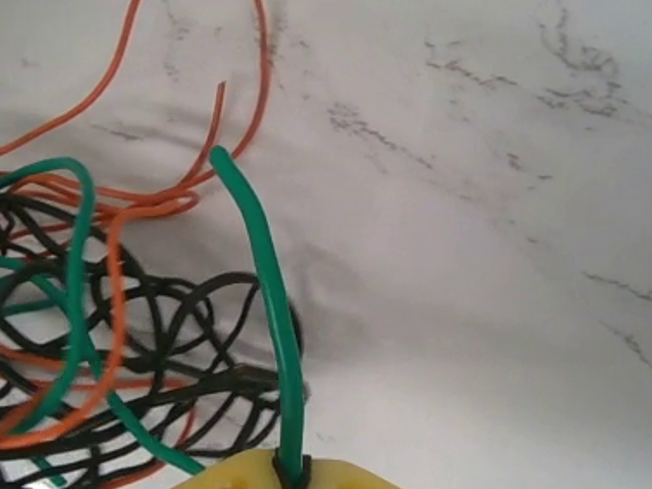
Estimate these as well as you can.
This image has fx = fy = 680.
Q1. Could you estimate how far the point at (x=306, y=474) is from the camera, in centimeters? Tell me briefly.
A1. 8.3 centimeters from the camera.

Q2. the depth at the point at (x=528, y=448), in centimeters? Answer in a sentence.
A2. The depth is 15.9 centimeters.

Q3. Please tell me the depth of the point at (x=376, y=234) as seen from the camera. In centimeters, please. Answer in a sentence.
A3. The camera is 17.2 centimeters from the point at (x=376, y=234).

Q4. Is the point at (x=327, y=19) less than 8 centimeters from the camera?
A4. no

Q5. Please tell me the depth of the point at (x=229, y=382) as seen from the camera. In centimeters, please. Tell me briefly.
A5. Approximately 17.0 centimeters.

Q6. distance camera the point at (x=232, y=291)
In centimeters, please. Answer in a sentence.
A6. It's 17.8 centimeters away.

